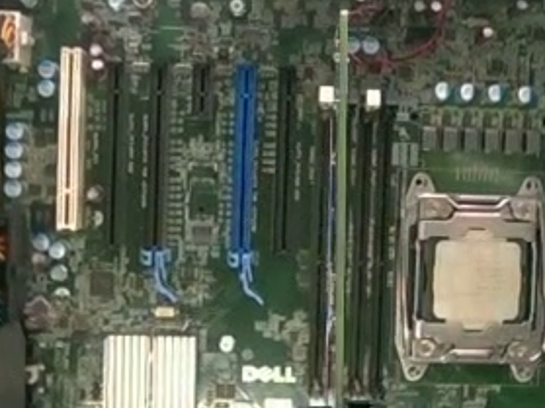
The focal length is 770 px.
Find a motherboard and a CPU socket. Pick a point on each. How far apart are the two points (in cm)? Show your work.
Motherboard: at (463, 139), depth ≈ 38.0 cm
CPU socket: at (471, 268), depth ≈ 37.7 cm
Difference in the image plane ≈ 6.3 cm
Depth difference = 38.0 - 37.7 = 0.3 cm
Total distance = sqrt(difference in the image plane^2 + depth difference^2) = sqrt(6.3^2 + 0.3^2) = 6.3 cm
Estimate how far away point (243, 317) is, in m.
0.378
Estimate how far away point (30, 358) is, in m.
0.373
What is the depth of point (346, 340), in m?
0.379
